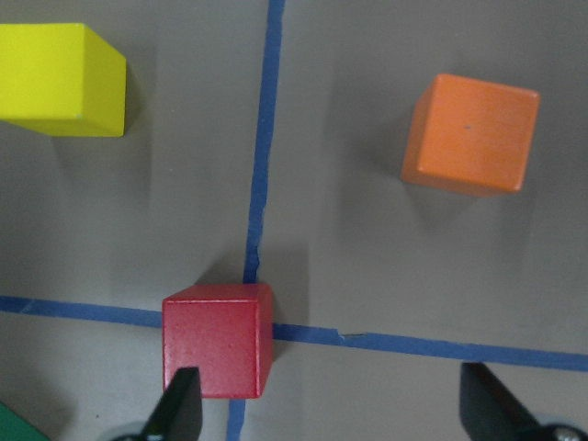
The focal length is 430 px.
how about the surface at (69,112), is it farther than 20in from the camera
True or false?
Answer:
False.
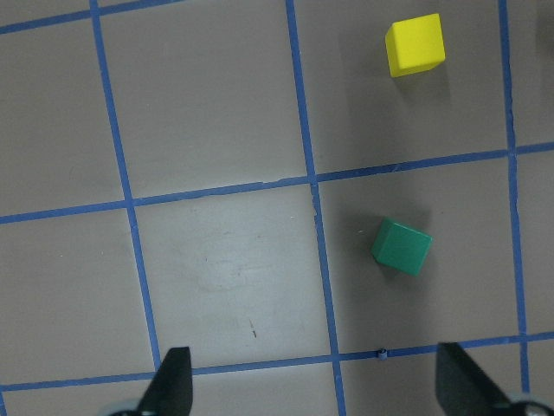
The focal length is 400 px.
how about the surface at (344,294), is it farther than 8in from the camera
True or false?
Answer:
True.
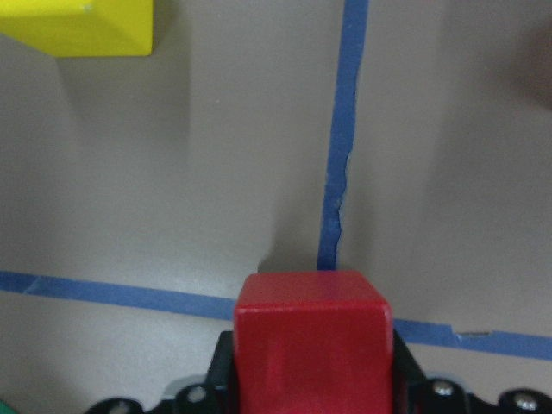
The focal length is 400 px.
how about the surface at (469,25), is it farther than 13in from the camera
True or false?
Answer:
False.
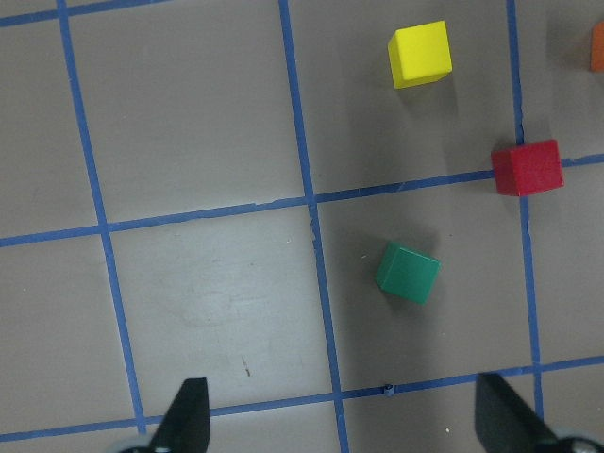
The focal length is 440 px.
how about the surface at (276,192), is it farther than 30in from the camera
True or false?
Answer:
False.
